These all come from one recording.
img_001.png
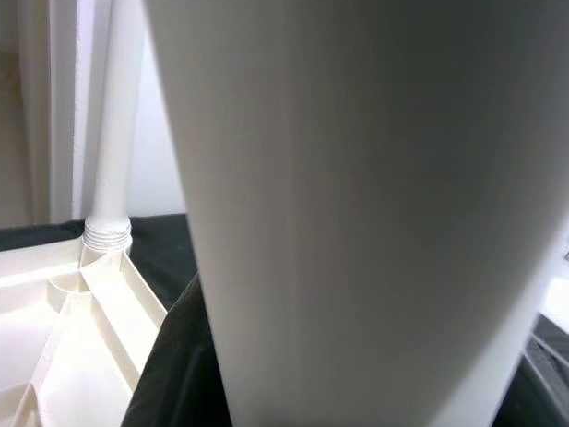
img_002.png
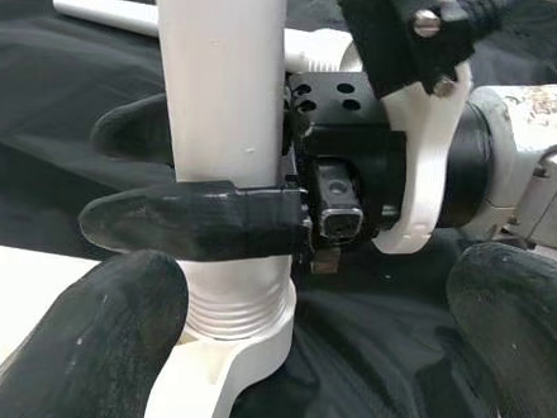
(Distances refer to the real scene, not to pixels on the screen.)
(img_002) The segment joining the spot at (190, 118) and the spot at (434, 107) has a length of 6.8 cm.
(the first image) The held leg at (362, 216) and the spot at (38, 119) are 78.7 cm apart.
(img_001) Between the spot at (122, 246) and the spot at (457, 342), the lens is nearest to the spot at (457, 342).
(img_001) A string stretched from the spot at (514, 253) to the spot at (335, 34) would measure 3.8 cm.
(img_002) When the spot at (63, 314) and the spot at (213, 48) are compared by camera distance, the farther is the spot at (213, 48).
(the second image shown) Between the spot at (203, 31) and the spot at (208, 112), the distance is 2.1 cm.
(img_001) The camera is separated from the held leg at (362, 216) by 4.7 cm.
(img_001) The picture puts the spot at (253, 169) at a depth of 4.9 cm.
